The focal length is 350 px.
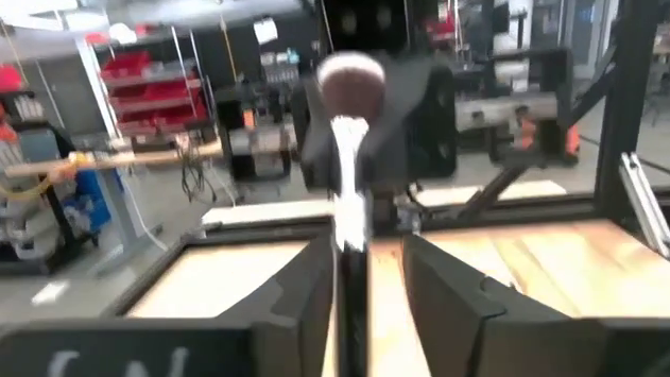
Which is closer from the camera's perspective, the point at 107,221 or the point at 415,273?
the point at 415,273

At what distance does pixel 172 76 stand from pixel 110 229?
2.39m

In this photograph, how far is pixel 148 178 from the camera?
4242 mm

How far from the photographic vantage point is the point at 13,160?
7.052ft

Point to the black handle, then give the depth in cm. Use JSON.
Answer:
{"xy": [354, 278], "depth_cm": 9.9}

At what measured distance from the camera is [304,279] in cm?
7.4

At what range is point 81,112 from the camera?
4598 millimetres

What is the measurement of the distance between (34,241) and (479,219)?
2.92m

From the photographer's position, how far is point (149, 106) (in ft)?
15.08

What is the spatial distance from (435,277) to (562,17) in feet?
15.91

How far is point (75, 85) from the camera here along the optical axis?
4.54 m

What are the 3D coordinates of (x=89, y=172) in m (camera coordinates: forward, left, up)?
(2.871, 2.048, 0.133)

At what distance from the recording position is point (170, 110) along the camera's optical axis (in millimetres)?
4618

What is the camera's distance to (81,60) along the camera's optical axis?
452.0cm

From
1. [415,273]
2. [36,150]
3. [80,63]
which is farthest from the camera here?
[80,63]

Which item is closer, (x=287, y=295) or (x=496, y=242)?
(x=287, y=295)

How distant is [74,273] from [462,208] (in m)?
2.79

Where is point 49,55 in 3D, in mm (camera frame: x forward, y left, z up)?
(4416, 3653, 1699)
